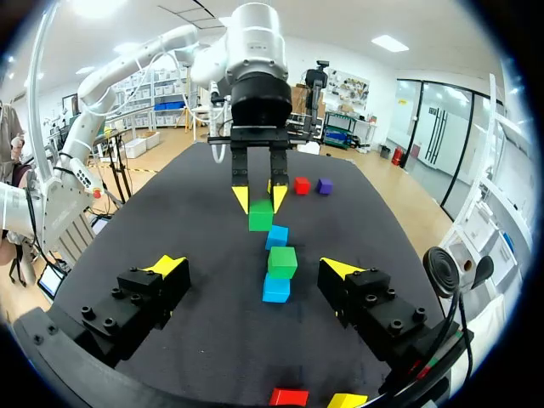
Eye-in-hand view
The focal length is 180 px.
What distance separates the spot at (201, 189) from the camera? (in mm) About 414 millimeters.
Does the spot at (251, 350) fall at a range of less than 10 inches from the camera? yes
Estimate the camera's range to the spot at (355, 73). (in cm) Somewhere near 324.7 centimeters.
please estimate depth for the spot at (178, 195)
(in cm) It's 38.2 centimeters away.
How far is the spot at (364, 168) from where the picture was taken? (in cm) 284.1 centimeters from the camera.
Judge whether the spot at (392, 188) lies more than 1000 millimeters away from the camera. yes
